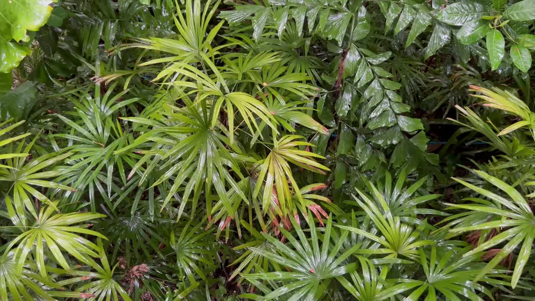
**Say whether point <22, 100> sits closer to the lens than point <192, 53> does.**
No.

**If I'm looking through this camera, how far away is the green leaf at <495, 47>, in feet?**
Close to 3.7 feet.

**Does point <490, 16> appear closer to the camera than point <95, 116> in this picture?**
Yes.

